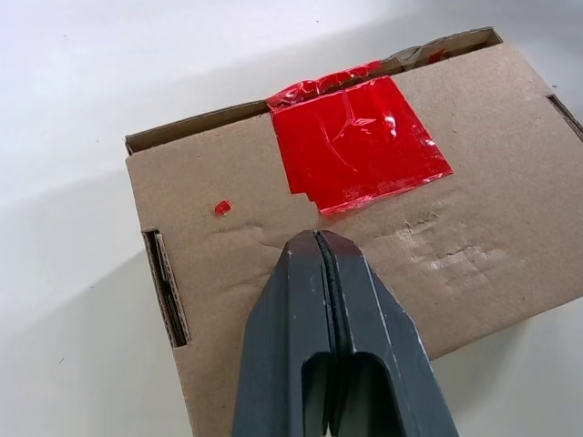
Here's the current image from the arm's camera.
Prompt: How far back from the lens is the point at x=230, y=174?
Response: Depth: 11.0 cm.

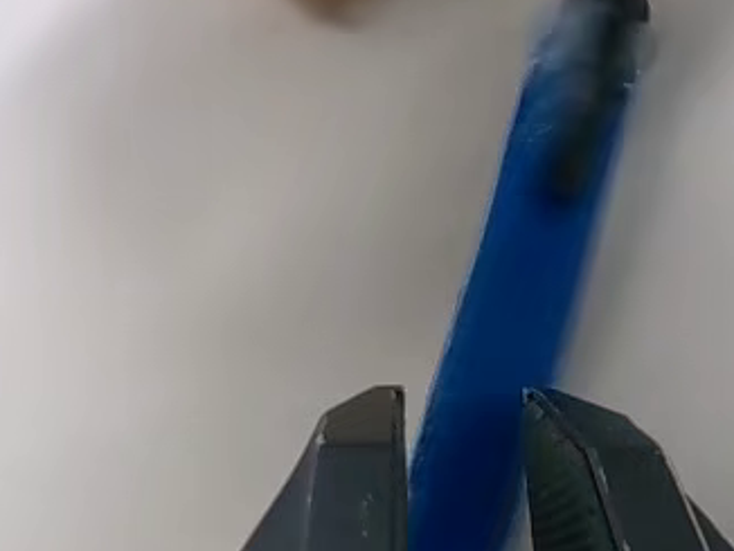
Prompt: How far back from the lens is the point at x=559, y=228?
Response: Depth: 11.2 cm.

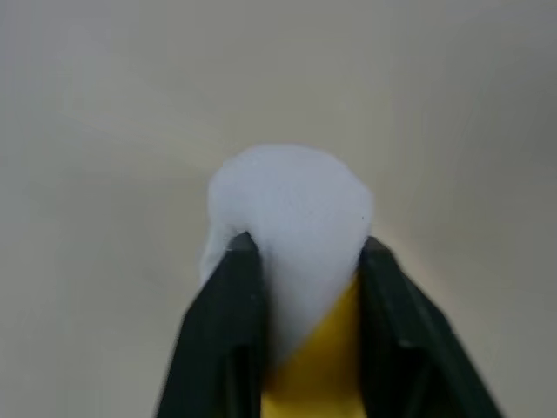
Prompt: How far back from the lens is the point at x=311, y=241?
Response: Depth: 7.3 cm.

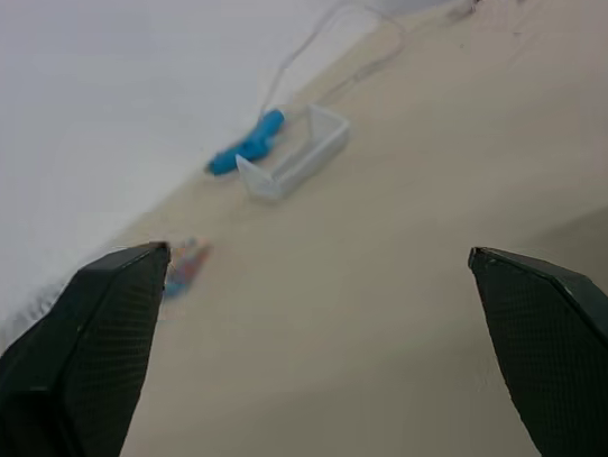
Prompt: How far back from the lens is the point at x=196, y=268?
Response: Depth: 47.0 cm.

